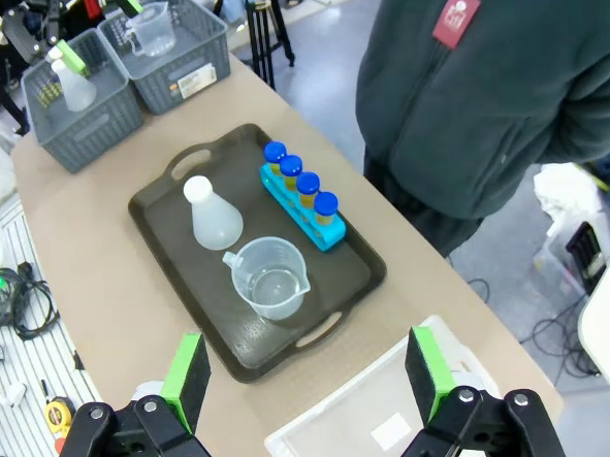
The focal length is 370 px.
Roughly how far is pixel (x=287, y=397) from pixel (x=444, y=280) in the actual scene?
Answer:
Somewhere around 0.310 meters.
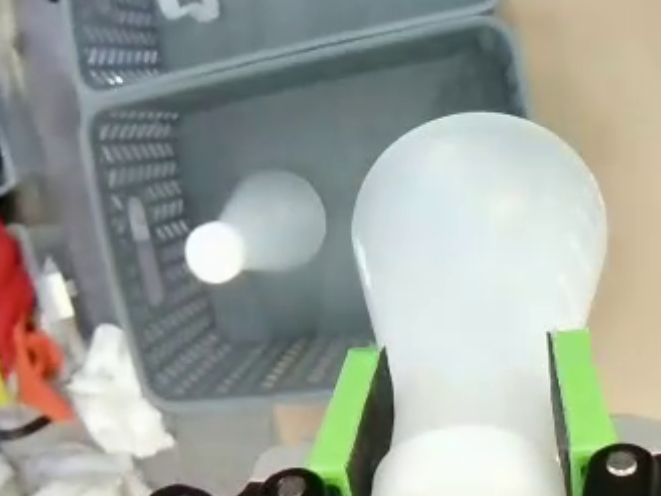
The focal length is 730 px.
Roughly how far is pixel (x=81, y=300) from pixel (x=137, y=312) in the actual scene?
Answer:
Somewhere around 1.273 meters.
